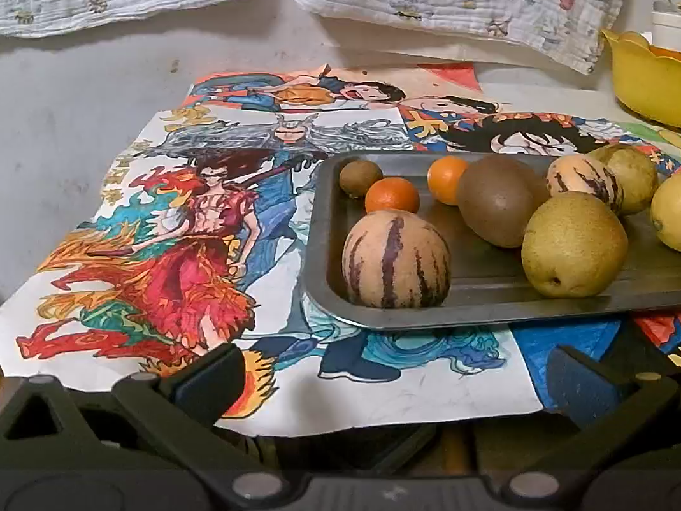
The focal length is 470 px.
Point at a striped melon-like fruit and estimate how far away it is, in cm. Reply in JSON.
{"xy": [396, 262], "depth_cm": 20.2}
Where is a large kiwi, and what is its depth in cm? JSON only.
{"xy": [502, 192], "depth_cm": 26.1}
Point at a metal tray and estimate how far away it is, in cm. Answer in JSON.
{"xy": [492, 290], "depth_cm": 24.4}
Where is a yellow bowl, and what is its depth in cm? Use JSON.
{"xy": [672, 92], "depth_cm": 49.5}
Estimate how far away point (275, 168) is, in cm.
35.1
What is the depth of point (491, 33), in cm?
57.9
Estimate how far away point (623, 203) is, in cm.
30.0
